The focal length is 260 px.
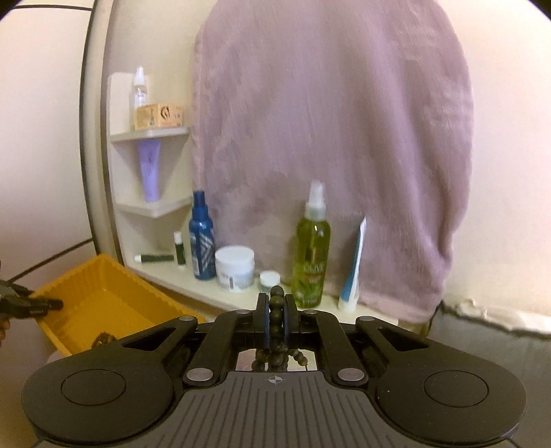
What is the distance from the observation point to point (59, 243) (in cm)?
46.3

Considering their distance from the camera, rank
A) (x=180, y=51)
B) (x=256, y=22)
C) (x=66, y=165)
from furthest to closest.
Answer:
(x=66, y=165), (x=180, y=51), (x=256, y=22)

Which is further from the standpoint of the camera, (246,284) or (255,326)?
(246,284)

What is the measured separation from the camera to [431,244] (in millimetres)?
307

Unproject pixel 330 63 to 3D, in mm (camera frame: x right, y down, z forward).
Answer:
(70, -224, 273)

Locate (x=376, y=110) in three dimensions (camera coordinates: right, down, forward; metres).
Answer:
(0.124, -0.156, 0.273)

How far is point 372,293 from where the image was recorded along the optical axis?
36.5 centimetres

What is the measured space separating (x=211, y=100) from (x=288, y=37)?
0.505ft

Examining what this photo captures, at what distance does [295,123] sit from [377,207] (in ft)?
0.517

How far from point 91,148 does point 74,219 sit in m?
0.181

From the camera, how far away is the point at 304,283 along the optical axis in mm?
354

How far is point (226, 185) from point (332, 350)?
14.31 inches

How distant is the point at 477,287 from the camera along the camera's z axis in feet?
1.084

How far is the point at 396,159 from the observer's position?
0.285 m

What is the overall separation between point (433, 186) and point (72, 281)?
0.602m

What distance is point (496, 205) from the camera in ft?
0.929

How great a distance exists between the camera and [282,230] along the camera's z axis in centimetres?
39.1

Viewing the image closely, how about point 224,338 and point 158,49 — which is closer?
point 224,338

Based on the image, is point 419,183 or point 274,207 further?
point 274,207

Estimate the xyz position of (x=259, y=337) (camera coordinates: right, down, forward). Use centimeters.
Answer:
(-0.6, 3.6, 8.8)

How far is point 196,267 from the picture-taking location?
0.423m

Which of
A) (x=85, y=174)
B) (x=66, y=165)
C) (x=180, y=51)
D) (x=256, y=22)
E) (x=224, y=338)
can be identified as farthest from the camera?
(x=85, y=174)

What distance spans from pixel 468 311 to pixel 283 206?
32.0 centimetres
